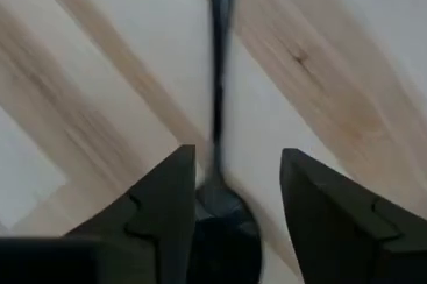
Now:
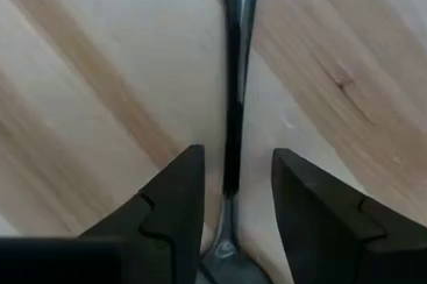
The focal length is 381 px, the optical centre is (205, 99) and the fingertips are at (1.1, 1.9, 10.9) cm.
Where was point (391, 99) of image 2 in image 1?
[339, 70]
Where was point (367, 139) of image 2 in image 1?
[320, 100]
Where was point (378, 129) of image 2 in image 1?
[329, 93]
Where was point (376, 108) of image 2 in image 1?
[327, 77]
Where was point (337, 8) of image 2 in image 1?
[296, 1]
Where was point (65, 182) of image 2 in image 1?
[96, 134]
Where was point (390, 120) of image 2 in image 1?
[338, 86]
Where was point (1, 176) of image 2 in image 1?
[50, 130]
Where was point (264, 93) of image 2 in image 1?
[241, 66]
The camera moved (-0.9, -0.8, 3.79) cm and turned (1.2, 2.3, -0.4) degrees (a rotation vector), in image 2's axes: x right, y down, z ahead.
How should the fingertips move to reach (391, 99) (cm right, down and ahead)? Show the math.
In image 1: (339, 70)
Lens distortion: small
Without the rotation = (339, 70) rotated by (-1.2, -2.3, 0.4) degrees = (322, 79)
Shift in x = 322 - 391 = -69 px
Pixels from centre = 322 - 205 = 117 px
Depth = (focal length × move right - pixels from centre × move ahead) / shift = (381 × (-0.9) - 117 × 3.79) / (-69) = (-342.9 - 443.43) / (-69) = -786.33 / (-69) = 11.4 cm
Right of the camera = (x - centre x) × depth / focal length = (391 - 205) × 11.4 / 381 = 5.6 cm
Down from the camera = (y - centre y) × depth / focal length = (99 - 99) × 11.4 / 381 = 0.0 cm
From the fingertips = (right, down, depth) - fingertips = (5.6, 0.0, 11.4) - (1.1, 1.9, 10.9) = (4.5, -1.9, 0.5) cm
Would closing now pinch that exact spot? maybe
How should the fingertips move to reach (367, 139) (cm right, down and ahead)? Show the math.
In image 1: (320, 100)
Lens distortion: small
Without the rotation = (320, 100) rotated by (-1.2, -2.3, 0.4) degrees = (303, 109)
Shift in x = 303 - 367 = -64 px
Pixels from centre = 303 - 205 = 98 px
Depth = (focal length × move right - pixels from centre × move ahead) / shift = (381 × (-0.9) - 98 × 3.79) / (-64) = (-342.9 - 371.42) / (-64) = -714.32 / (-64) = 11.2 cm
Right of the camera = (x - centre x) × depth / focal length = (367 - 205) × 11.2 / 381 = 4.8 cm
Down from the camera = (y - centre y) × depth / focal length = (139 - 99) × 11.2 / 381 = 1.2 cm
From the fingertips = (right, down, depth) - fingertips = (4.8, 1.2, 11.2) - (1.1, 1.9, 10.9) = (3.7, -0.7, 0.3) cm
Would closing now pinch that exact spot? maybe
